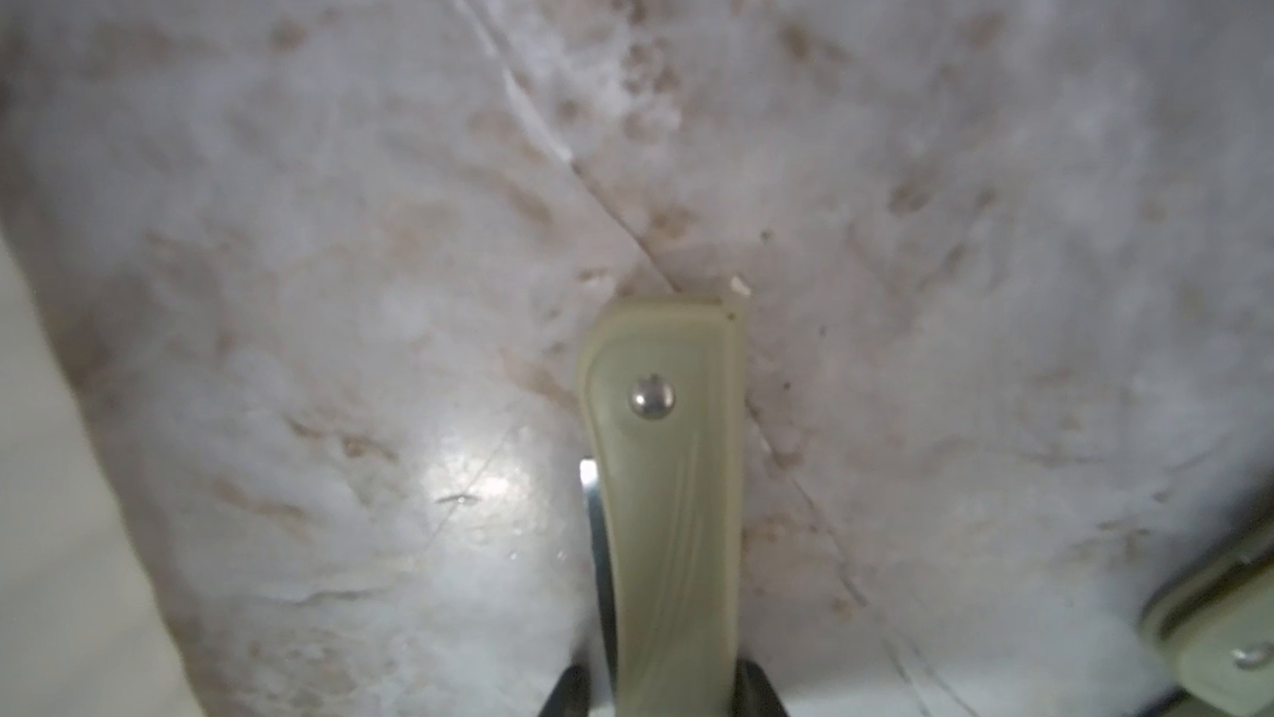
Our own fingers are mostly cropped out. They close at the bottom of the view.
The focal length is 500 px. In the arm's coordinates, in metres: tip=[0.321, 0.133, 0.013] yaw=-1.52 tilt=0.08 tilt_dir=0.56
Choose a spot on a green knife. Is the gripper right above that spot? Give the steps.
Green knife: pixel (665, 507)
Going straight down, the gripper lands at: (666, 694)
Gap right in the image ~ -0.001 m
Gap up in the image ~ 0.045 m
Image right, in the arm's axes = (cos(yaw), sin(yaw)) = (cos(-1.52), sin(-1.52)) = (0.051, -0.999)
Image up, in the arm's axes = (-sin(yaw), cos(yaw)) = (0.999, 0.051)
Move = gap right * image right + gap up * image up = -0.001 * (0.051, -0.999) + 0.045 * (0.999, 0.051) = (0.045, 0.003) m
New position = tip + move = (0.321, 0.133) + (0.045, 0.003) = (0.366, 0.136) m
Length of the move = sqrt(0.045**2 + 0.003**2) = 0.045 m
Lined up (within 0.02 m)? 0.045 >= 0.02, so no
